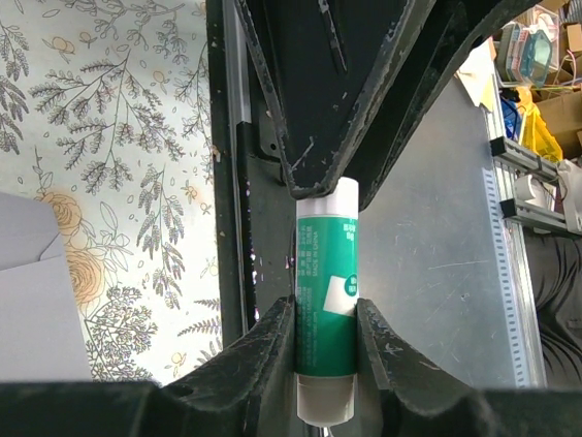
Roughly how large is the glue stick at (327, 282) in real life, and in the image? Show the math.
True size: about 6.9 cm
Opposite edges: (327, 196), (327, 426)
Size in pixels = 426 - 196 = 230 px
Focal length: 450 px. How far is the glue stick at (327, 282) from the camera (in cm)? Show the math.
Depth = focal length * true size / size in pixels = 450 * 6.9 / 230 = 13.5 cm
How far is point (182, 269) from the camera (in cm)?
33.5
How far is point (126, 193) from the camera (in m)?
0.316
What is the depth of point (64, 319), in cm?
27.3
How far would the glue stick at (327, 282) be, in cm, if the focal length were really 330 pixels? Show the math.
Depth = focal length * true size / size in pixels = 330 * 6.9 / 230 = 9.9 cm
